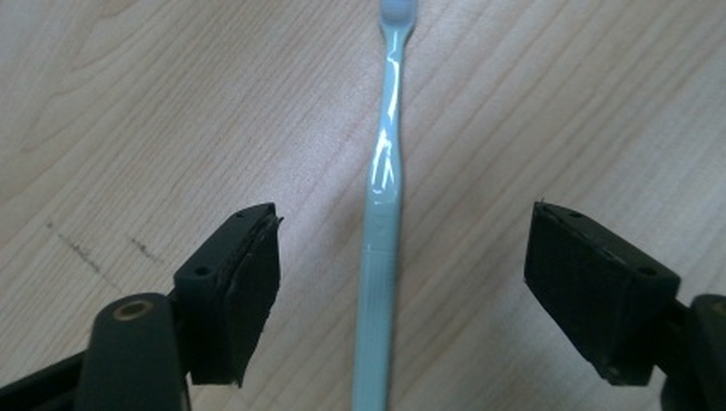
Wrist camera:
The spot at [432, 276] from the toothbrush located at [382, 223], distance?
2.7 cm.

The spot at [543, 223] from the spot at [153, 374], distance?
8.5 cm.

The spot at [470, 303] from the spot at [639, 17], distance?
10.8 cm.

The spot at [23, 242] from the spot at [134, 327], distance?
13.9 cm.

